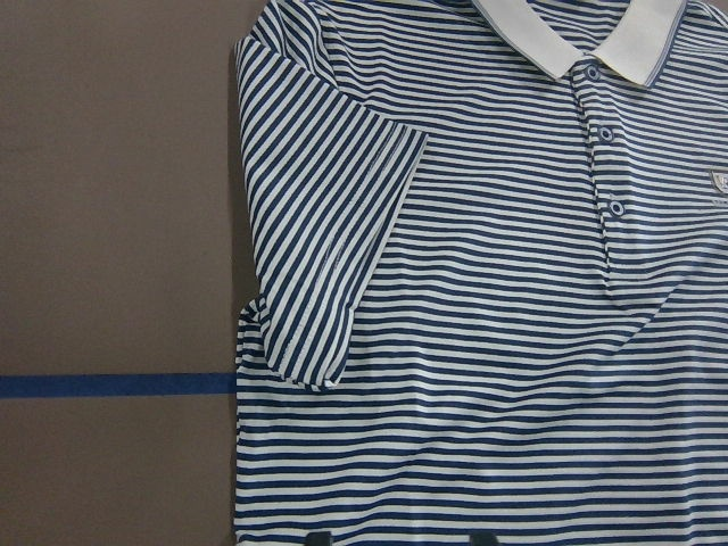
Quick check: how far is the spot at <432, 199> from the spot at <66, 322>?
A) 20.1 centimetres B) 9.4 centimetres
A) 20.1 centimetres

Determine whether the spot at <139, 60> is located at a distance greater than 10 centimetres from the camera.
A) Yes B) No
A) Yes

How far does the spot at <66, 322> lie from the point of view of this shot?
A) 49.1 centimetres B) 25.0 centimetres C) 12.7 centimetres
B) 25.0 centimetres

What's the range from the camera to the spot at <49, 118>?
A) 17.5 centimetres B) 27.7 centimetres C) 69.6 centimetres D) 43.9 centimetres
B) 27.7 centimetres

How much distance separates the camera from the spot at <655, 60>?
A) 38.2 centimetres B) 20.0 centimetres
A) 38.2 centimetres

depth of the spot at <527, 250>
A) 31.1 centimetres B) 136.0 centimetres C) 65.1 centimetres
A) 31.1 centimetres

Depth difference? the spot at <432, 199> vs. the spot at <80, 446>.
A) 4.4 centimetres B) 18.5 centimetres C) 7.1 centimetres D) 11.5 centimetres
C) 7.1 centimetres

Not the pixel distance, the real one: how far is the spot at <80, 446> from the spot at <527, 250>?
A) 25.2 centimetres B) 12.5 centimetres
A) 25.2 centimetres

